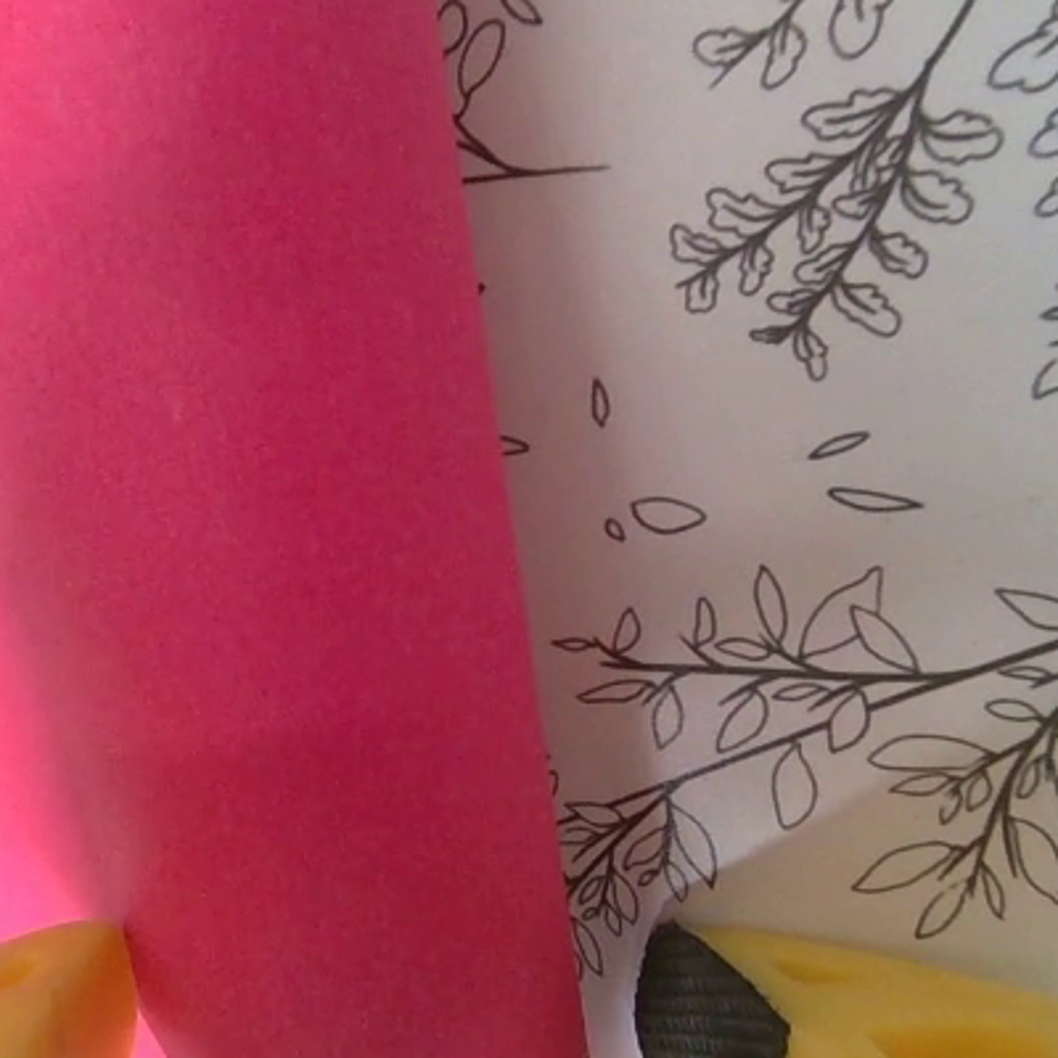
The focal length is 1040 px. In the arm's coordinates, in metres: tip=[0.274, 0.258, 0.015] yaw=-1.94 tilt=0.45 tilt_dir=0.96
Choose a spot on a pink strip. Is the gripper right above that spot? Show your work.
Pink strip: pixel (152, 466)
Spot straight below the gripper: (409, 961)
Error right in the picture ≈ -0.014 m
Error up in the picture ≈ 0.047 m
Picture right, in the arm's axes = (cos(yaw), sin(yaw)) = (cos(-1.94), sin(-1.94)) = (-0.361, -0.933)
Picture up, in the arm's axes = (-sin(yaw), cos(yaw)) = (0.933, -0.361)
Move = error right * picture right + error up * picture up = -0.014 * (-0.361, -0.933) + 0.047 * (0.933, -0.361) = (0.049, -0.004) m
Target = tip + move = (0.274, 0.258) + (0.049, -0.004) = (0.323, 0.254) m
Distance to move = sqrt(0.049^2 + (-0.004)^2) = 0.049 m
Lined up (within 0.02 m)? 0.049 >= 0.02, so no
